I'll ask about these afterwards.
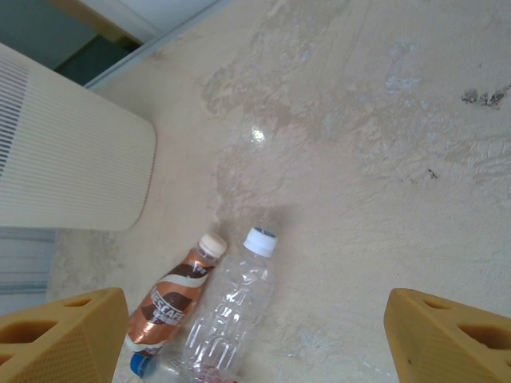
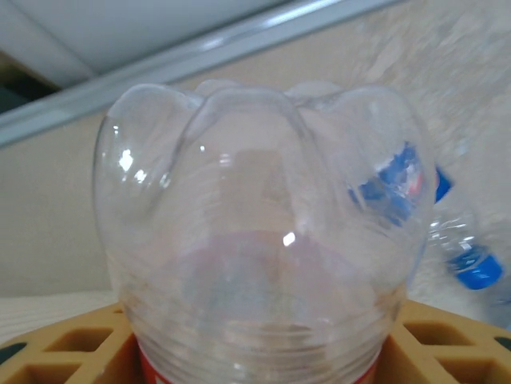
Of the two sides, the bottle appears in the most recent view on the right.
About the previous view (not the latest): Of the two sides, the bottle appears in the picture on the left.
